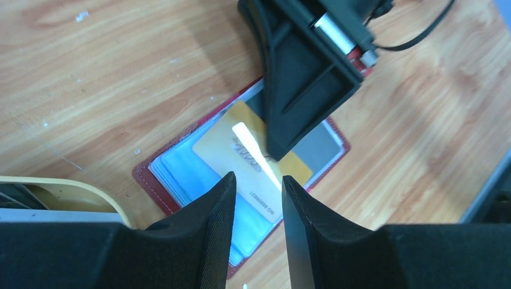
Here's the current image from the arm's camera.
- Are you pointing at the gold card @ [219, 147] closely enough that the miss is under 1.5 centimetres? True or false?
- False.
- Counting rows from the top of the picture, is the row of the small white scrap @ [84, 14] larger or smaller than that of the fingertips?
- Smaller.
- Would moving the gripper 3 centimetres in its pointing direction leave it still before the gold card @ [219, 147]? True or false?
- True.
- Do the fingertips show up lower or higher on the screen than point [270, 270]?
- Higher.
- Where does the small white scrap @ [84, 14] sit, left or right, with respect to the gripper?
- Left.
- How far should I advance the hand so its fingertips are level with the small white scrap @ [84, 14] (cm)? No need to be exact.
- 11 centimetres.
